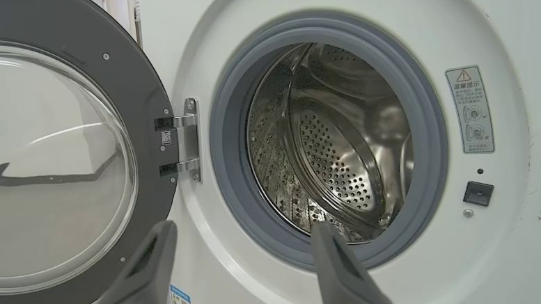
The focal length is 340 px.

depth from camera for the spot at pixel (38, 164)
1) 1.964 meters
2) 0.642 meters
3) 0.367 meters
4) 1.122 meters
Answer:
3) 0.367 meters
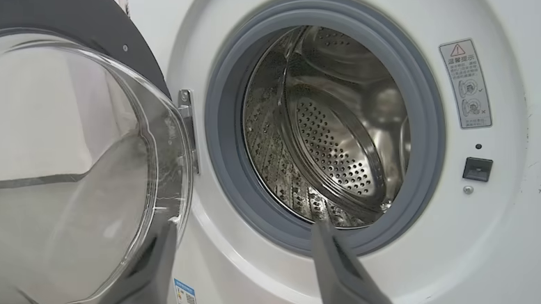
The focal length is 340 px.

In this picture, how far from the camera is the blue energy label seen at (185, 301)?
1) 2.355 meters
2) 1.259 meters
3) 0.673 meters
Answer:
3) 0.673 meters
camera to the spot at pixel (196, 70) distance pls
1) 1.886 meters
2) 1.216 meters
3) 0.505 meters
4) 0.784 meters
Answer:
3) 0.505 meters
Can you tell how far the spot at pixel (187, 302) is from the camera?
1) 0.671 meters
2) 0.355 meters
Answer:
1) 0.671 meters
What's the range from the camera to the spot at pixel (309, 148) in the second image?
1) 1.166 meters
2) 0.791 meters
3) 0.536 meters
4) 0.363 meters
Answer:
2) 0.791 meters
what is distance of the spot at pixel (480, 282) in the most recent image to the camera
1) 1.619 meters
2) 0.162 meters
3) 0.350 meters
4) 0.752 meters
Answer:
3) 0.350 meters
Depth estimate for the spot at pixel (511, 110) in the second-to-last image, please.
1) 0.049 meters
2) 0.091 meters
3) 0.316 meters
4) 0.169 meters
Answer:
3) 0.316 meters
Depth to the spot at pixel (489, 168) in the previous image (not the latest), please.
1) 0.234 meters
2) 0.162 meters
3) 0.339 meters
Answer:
3) 0.339 meters
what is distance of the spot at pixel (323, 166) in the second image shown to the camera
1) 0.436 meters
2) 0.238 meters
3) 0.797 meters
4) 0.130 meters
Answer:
3) 0.797 meters
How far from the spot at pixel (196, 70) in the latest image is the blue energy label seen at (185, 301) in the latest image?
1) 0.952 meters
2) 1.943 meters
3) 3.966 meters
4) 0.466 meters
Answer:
4) 0.466 meters
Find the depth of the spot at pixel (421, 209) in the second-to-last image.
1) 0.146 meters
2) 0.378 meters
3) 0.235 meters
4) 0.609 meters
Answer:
2) 0.378 meters
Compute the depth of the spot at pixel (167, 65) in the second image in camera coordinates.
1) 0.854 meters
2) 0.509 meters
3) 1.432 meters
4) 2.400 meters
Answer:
2) 0.509 meters
